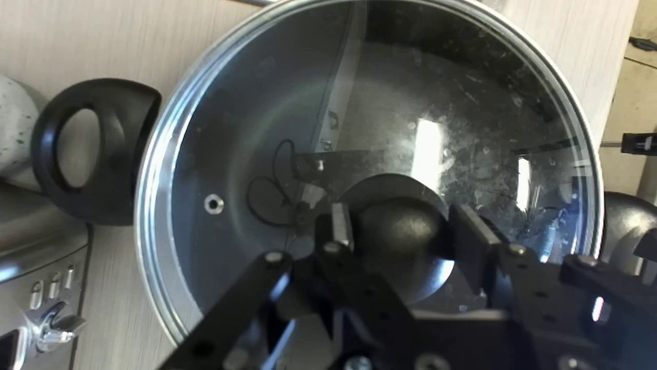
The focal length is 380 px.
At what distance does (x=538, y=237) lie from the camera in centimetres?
21.3

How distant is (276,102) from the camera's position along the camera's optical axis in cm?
20.3

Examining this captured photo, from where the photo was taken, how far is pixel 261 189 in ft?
0.69

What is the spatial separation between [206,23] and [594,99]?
343mm

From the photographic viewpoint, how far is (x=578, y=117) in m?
0.20

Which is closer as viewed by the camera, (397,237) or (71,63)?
(397,237)

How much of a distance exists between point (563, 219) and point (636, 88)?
59.92 inches

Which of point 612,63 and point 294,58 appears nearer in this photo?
point 294,58

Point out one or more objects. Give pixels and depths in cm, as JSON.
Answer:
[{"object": "lid", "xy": [257, 113], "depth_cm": 20.3}]

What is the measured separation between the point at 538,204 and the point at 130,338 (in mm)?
328

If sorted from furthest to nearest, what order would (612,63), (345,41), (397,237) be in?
(612,63)
(345,41)
(397,237)

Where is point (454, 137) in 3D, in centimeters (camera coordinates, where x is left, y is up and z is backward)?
(-6.9, 2.7, -20.8)

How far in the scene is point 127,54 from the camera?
0.982 feet

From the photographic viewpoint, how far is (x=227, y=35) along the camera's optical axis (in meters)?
0.19

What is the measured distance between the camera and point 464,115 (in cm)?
20.7

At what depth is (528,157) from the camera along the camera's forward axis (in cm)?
21.0

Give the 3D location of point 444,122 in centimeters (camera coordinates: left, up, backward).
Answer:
(-6.3, 3.5, -20.7)

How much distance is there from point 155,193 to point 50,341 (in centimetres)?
13.6
